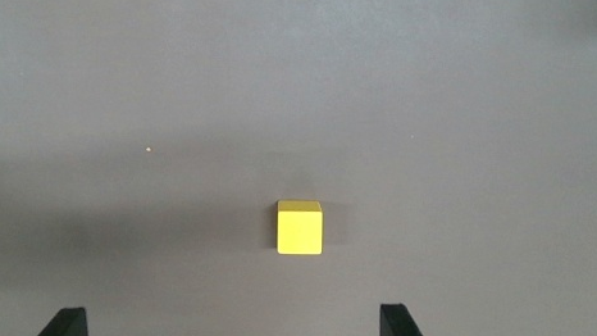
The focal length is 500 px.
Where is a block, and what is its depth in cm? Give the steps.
Pixel: (300, 228)
Edge pixels: (299, 200), (299, 254)
Apparent size = 254 − 200 = 54 px
Physical size ≈ 6.0 cm
Distance = focal length × physical size ÷ apparent size = 500 × 6.0 ÷ 54 = 55.6 cm
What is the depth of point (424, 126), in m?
0.574
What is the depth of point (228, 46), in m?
0.567
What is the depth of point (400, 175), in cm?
58.2
